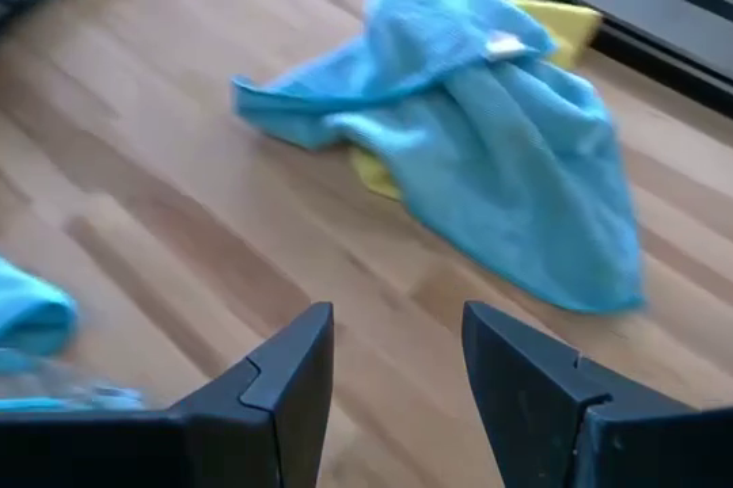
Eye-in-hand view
fingertip-to-yellow microfiber towel @ (569, 21) distance (cm): 35.0
fingertip-to-teal towel @ (485, 126) distance (cm): 24.6
